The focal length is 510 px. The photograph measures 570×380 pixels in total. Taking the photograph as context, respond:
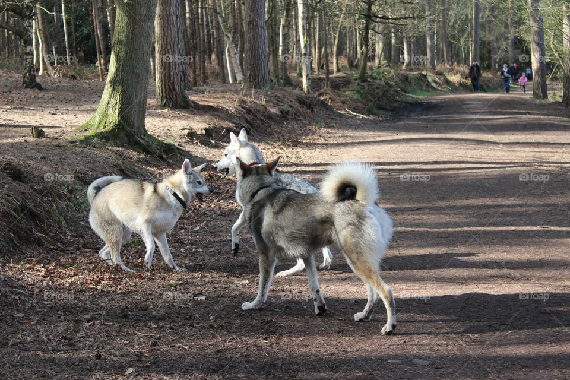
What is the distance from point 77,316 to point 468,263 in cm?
547

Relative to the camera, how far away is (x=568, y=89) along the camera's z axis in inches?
1200

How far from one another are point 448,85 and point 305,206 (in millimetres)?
45904

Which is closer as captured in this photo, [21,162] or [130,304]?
[130,304]

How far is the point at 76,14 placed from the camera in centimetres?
4178

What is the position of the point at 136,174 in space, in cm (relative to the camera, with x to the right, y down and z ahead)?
(-326, -35, 1118)

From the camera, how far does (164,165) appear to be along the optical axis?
493 inches

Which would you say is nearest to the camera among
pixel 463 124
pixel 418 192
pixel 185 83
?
pixel 418 192

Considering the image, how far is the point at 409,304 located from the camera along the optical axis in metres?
6.11

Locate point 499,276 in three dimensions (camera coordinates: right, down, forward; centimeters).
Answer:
(300, 121, 714)

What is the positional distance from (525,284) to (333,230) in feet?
10.2

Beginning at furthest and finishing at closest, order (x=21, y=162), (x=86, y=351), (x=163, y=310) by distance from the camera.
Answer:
(x=21, y=162)
(x=163, y=310)
(x=86, y=351)

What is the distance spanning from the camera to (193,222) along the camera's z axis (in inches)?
392

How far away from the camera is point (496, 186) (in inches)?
510

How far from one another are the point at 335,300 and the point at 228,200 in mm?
5783

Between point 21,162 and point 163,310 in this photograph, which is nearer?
point 163,310

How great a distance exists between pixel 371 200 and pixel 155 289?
9.97 ft

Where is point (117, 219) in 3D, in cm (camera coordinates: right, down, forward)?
(-236, 42, 718)

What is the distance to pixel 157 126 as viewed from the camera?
50.2ft

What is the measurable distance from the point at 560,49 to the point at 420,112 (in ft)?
27.0

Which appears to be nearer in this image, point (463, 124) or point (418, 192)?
point (418, 192)

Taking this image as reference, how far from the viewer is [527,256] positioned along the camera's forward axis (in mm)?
7988

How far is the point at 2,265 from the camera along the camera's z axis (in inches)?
249
